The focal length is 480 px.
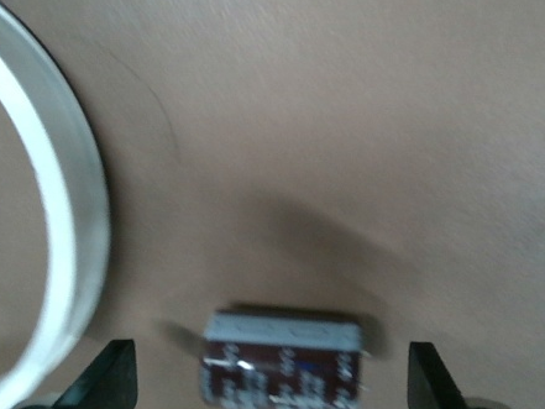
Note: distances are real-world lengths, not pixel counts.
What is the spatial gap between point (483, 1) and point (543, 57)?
0.024m

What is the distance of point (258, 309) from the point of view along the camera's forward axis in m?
0.163

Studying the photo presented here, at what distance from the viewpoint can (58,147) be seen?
0.136m

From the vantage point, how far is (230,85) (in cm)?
14.6

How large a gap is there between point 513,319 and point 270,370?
0.266 ft

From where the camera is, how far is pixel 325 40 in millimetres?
139

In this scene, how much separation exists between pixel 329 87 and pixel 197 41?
0.042 metres

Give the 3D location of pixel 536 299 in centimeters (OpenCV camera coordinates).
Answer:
(8.6, 3.1, 15.1)

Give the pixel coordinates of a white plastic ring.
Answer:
(62, 208)

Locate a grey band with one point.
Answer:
(283, 333)

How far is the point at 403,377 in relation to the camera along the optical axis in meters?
0.163

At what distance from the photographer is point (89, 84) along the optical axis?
0.496 ft

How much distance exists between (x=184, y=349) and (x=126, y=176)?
2.49 inches

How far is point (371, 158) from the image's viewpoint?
0.146 metres

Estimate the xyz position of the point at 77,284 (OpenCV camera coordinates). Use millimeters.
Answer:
(-58, 24, 146)

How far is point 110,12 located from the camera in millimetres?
145
